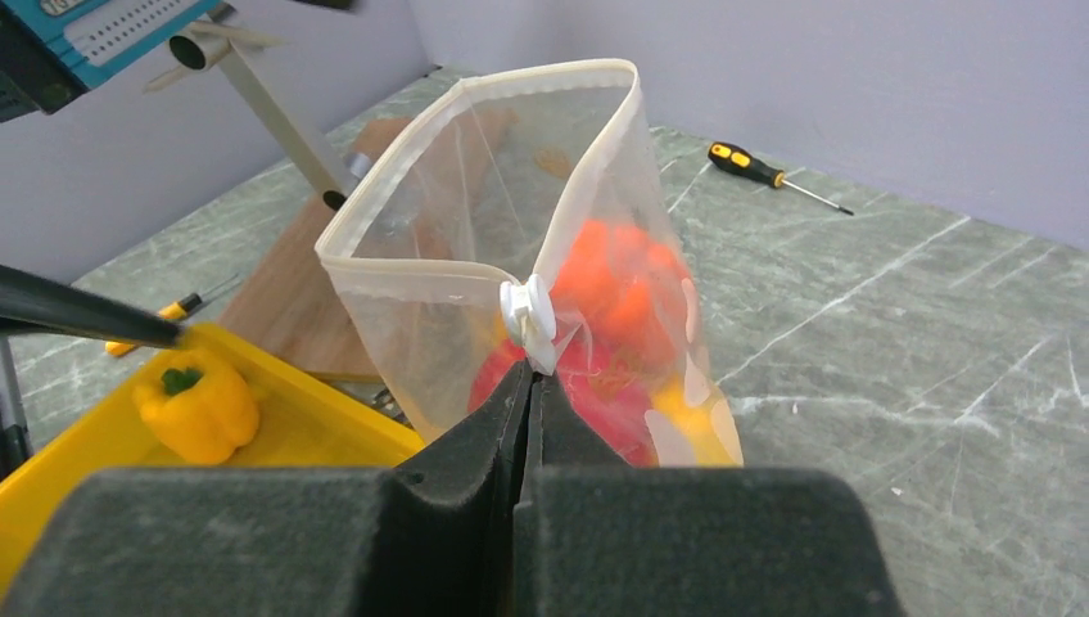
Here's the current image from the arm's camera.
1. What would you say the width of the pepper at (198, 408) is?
That'd be about 8.0 centimeters.
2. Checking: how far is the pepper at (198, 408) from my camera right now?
It's 40.4 centimeters away.
